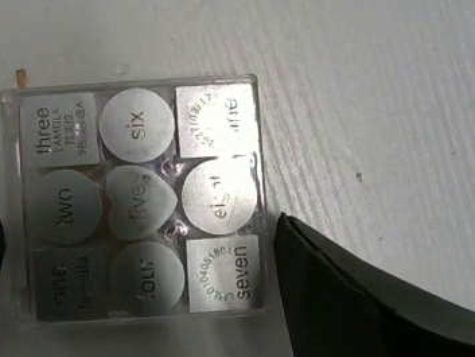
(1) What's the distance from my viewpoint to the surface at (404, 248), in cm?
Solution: 15.9 centimetres
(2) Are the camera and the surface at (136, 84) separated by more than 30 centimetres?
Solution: No
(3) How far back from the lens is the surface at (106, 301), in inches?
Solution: 5.3 inches
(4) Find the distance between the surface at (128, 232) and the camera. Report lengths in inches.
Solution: 5.4 inches
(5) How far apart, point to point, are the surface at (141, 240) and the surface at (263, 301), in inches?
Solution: 1.4 inches
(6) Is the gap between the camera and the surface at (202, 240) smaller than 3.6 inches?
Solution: No
